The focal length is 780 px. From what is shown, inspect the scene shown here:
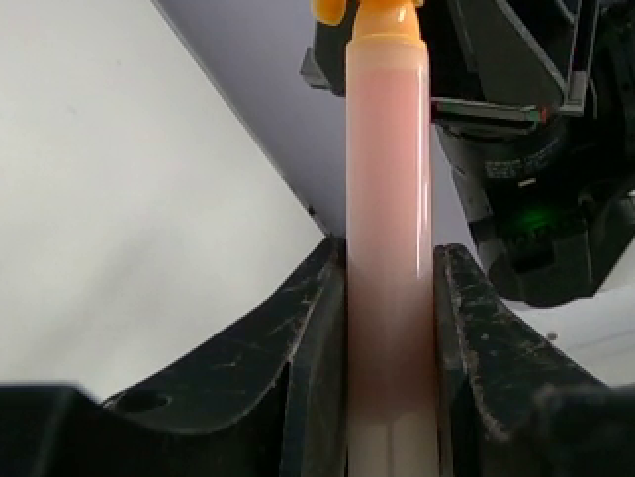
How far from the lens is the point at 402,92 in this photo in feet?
0.410

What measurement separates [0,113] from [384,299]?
382 mm

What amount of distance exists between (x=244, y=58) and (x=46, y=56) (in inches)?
10.23

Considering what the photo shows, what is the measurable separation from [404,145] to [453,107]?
0.076 m

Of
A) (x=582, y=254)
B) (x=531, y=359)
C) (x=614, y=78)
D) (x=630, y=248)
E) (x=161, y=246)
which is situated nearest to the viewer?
(x=531, y=359)

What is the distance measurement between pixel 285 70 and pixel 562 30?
22.41 inches

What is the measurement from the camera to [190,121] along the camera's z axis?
62.1 cm

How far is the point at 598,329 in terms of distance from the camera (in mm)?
448

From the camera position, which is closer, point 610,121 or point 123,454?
point 123,454

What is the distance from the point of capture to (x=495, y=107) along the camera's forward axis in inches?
7.40

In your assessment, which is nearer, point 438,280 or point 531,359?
point 531,359

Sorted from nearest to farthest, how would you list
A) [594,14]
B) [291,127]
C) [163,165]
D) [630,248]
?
1. [594,14]
2. [630,248]
3. [163,165]
4. [291,127]

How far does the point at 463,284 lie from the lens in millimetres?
114

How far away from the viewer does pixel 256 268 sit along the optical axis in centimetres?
60.0

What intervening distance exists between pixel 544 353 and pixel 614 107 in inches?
8.59

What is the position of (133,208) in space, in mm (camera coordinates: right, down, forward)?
(-114, -20, 510)

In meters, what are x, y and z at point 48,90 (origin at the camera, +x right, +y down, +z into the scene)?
(-0.162, -0.091, 0.491)

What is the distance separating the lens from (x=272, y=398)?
0.077 meters

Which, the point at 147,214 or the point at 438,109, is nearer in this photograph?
the point at 438,109

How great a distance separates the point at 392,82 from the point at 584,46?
98 millimetres

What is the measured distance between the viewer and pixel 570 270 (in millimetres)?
313

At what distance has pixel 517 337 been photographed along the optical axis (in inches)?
3.71

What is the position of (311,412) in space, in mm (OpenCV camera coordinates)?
(0, 15, 71)
